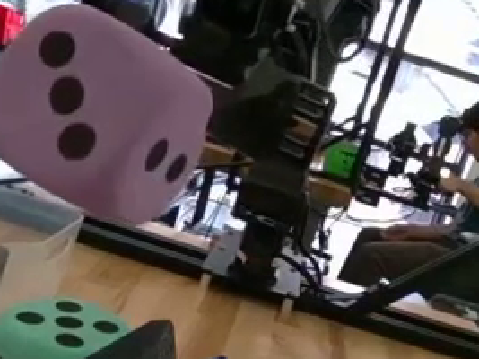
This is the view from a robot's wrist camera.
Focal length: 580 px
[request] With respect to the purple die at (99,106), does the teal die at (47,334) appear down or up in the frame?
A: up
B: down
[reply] B
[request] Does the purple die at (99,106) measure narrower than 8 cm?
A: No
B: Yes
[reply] A
